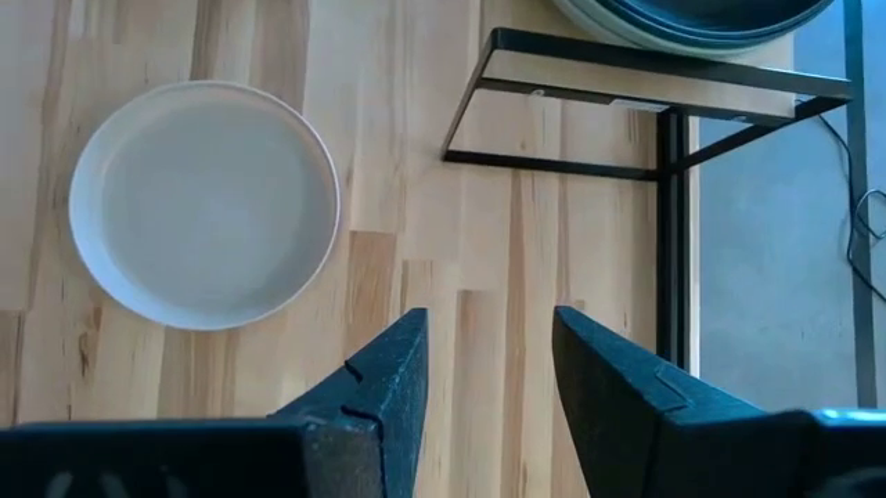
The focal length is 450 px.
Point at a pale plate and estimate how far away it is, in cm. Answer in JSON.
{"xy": [208, 202], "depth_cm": 34.7}
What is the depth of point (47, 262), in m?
0.325
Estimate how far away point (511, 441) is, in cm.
37.5
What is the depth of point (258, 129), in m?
0.358
